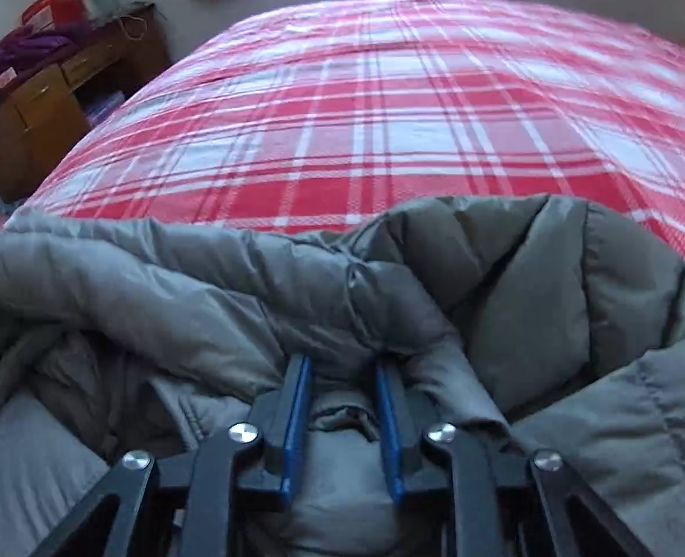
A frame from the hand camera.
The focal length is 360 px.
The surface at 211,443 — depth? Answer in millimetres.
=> Roughly 72 millimetres.
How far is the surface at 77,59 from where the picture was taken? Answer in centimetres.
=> I'd estimate 96.5 centimetres.
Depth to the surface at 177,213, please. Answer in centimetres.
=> Roughly 20.3 centimetres from the viewpoint.
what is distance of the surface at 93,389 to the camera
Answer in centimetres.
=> Looks like 11.3 centimetres.
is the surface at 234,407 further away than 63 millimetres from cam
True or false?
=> true
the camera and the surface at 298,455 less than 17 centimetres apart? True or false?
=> true
